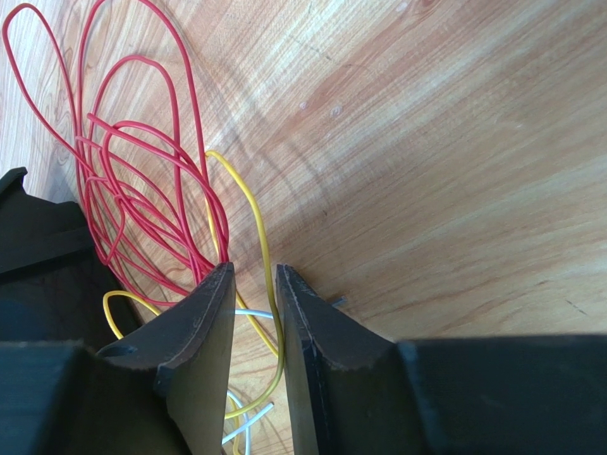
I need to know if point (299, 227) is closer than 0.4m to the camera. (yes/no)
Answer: yes
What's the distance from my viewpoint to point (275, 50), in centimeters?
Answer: about 12.6cm
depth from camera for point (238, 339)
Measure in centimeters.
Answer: about 18.4cm
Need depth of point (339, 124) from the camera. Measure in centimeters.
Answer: about 12.0cm
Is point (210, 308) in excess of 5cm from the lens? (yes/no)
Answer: yes
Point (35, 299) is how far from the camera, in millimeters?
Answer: about 203mm
